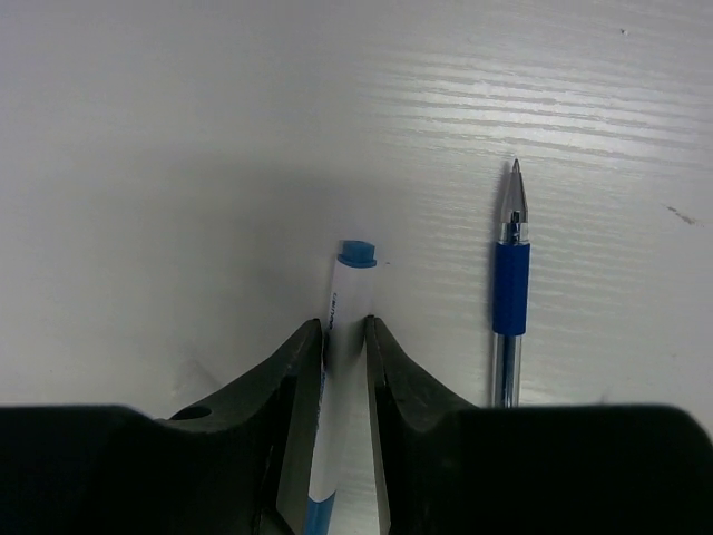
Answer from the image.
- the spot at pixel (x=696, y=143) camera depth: 0.134 metres.
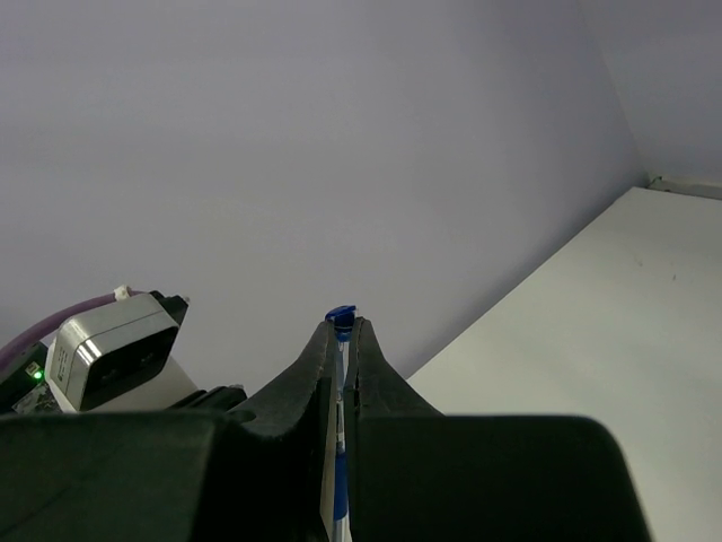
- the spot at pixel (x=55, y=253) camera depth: 0.508 metres.
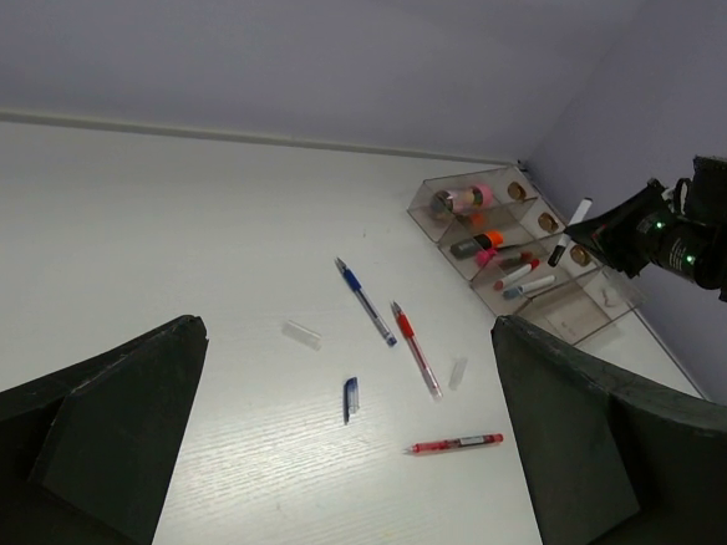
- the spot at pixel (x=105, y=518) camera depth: 0.095 metres.
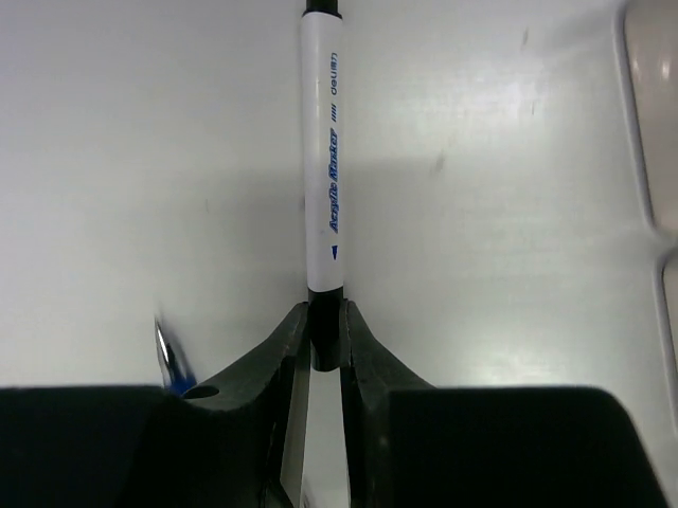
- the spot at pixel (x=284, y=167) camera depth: 0.146 metres.
